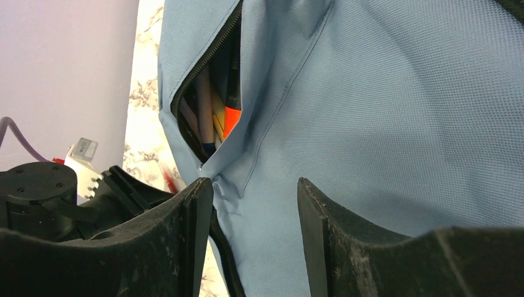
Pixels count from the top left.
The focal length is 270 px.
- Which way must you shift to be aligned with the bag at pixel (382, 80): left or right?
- right
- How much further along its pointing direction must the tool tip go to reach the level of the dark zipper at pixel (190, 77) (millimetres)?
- 88 millimetres
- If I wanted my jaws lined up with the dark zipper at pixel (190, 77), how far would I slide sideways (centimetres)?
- left 4.9 centimetres
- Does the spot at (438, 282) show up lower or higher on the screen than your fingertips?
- lower
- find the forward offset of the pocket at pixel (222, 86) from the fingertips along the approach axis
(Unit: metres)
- 0.138 metres
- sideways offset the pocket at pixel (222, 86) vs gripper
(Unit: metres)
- left 0.035 metres
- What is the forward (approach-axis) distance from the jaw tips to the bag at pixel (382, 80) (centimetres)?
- 5.2 centimetres
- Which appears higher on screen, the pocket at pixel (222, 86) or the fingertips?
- the pocket at pixel (222, 86)
